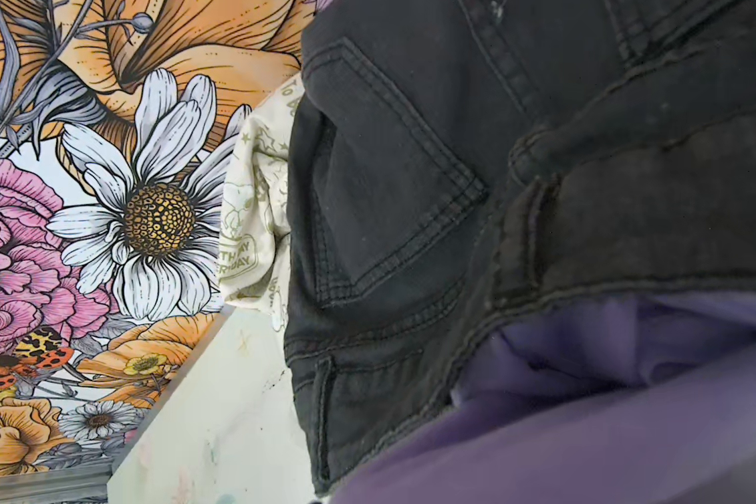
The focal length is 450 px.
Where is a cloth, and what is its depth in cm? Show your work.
Position in the image: (255, 191)
Opposite edges: (250, 307), (266, 98)
Span in pixels = √((266 − 250)² + (307 − 98)²) = 210 px
Physical span ≈ 18.0 cm
Depth = focal length × physical span ÷ span in pixels = 450 × 18.0 ÷ 210 = 38.6 cm
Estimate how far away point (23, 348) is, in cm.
57.8
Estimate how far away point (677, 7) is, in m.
0.163
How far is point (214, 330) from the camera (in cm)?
65.9
